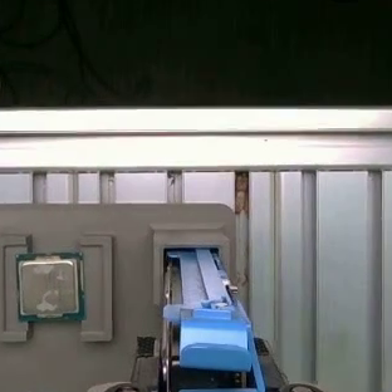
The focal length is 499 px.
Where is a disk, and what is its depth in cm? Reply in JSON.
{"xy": [211, 350], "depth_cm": 13.0}
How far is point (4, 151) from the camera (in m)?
0.293
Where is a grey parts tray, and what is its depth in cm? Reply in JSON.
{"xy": [116, 222], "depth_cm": 28.5}
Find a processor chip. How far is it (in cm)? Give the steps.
Position in the image: (49, 289)
Edge pixels: (16, 288), (82, 285)
Apparent span = sqrt((82 - 16)^2 + (288 - 285)^2) = 66 px
True span: about 3.7 cm
Distance from the camera = focal length * true span / apparent span = 499 * 3.7 / 66 = 28.0 cm
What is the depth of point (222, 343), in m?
0.132
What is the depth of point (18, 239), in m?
0.275
